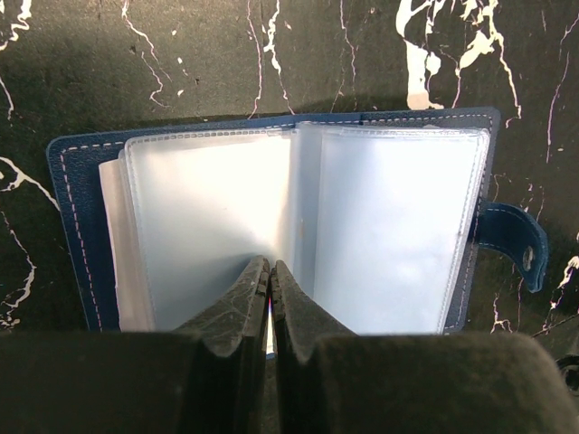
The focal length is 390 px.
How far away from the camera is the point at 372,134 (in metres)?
0.14

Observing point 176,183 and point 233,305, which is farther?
point 176,183

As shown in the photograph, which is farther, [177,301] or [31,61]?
[177,301]

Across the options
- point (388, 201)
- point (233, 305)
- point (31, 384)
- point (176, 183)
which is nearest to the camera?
point (31, 384)

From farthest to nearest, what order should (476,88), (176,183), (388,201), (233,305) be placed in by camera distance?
1. (476,88)
2. (388,201)
3. (176,183)
4. (233,305)

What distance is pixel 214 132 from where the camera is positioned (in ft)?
0.42

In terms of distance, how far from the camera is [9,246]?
0.367 ft

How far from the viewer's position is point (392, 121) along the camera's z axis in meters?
0.16

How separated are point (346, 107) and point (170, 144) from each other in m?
0.07

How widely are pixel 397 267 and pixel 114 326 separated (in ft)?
0.35

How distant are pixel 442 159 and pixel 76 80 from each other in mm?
122

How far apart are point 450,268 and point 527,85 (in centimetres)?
9.7

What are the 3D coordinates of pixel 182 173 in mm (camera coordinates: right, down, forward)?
(-34, -14, 122)

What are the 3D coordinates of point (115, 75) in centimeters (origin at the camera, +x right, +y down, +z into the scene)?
(-5.0, -4.0, 11.0)

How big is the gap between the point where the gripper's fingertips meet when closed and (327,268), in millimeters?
23

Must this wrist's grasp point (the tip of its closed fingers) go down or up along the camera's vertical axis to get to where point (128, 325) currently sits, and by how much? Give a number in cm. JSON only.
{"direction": "down", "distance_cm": 1.9}

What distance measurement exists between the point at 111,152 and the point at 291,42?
6.8cm

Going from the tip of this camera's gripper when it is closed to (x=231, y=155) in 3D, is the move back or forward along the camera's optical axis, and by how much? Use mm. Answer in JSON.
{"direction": "back", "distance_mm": 22}

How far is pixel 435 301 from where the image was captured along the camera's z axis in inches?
6.56

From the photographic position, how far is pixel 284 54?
5.09 inches

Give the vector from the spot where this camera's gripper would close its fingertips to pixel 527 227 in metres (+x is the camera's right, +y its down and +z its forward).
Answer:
(0.102, -0.015, 0.007)

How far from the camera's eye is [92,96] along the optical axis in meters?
0.11

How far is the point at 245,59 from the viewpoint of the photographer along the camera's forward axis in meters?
0.12

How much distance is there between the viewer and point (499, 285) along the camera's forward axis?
23.3cm

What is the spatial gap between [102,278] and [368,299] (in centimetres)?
10.0

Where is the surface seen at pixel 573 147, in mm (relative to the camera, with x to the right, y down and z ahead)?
(155, -38, 218)
